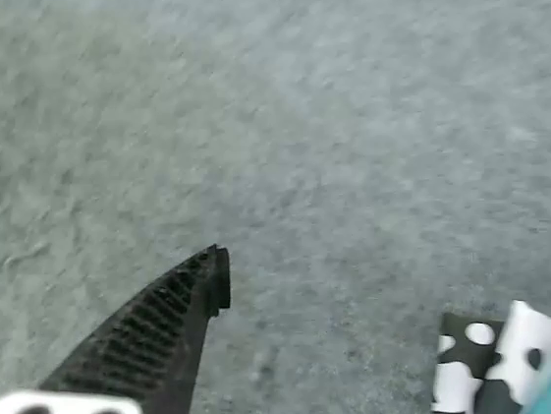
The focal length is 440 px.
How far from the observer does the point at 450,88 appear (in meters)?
0.238

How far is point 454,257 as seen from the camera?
221mm

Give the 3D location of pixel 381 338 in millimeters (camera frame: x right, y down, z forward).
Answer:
(50, 62, 213)

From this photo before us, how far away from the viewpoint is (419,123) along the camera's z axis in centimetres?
23.4

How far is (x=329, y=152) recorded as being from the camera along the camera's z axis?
0.232 m

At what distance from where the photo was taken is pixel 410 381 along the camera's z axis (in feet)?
0.688

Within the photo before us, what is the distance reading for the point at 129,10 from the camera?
0.832ft

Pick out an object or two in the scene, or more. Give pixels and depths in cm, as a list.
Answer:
- black-and-white patterned shirt (481, 371): 19.3 cm

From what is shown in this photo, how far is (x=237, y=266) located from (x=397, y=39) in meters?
0.149

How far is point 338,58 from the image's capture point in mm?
243

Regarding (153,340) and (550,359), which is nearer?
(153,340)

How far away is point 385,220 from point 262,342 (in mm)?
85

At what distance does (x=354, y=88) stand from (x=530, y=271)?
12.5 centimetres

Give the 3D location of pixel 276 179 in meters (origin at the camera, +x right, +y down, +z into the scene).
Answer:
(0.000, -0.014, 0.230)

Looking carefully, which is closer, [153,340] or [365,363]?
[153,340]

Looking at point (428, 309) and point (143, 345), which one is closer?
point (143, 345)

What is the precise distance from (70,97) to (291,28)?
12.8 cm

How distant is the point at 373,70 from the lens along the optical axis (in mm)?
241
